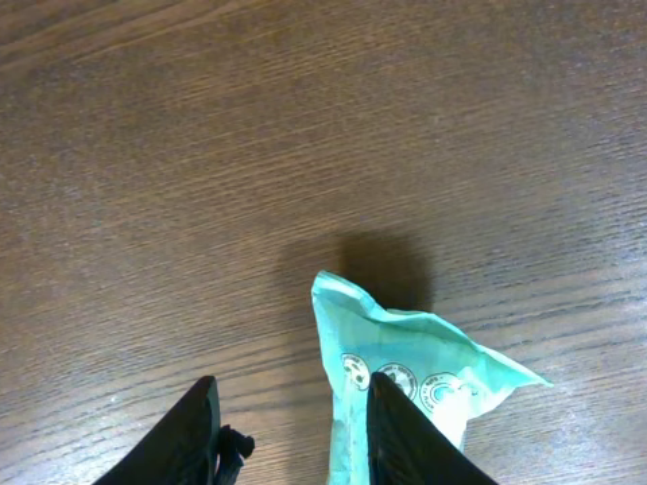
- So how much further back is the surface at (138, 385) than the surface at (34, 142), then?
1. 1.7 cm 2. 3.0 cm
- 2. 3.0 cm
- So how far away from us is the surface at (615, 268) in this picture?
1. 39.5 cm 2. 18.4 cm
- 2. 18.4 cm
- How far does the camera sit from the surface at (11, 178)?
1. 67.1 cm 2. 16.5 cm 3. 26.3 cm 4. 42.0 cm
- 2. 16.5 cm
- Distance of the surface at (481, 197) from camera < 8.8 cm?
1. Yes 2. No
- 2. No
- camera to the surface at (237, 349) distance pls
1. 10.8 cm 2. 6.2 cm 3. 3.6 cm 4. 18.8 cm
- 4. 18.8 cm
